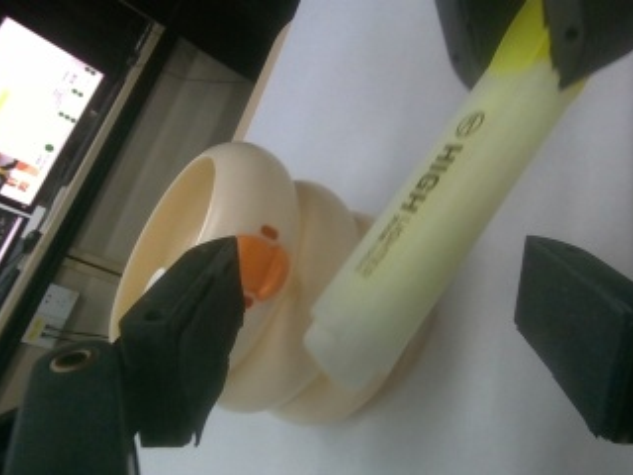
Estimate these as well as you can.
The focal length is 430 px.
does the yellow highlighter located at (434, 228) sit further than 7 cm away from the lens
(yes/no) yes
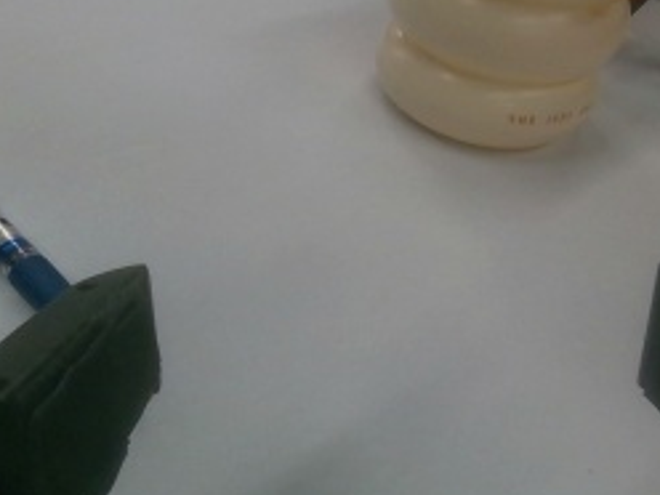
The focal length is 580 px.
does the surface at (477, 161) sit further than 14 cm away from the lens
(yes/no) yes
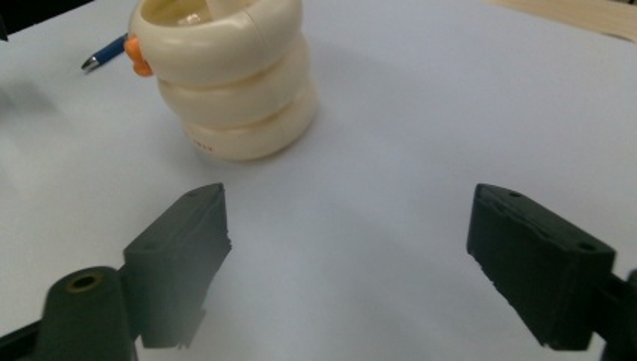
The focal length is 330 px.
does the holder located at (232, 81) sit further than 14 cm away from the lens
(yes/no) yes
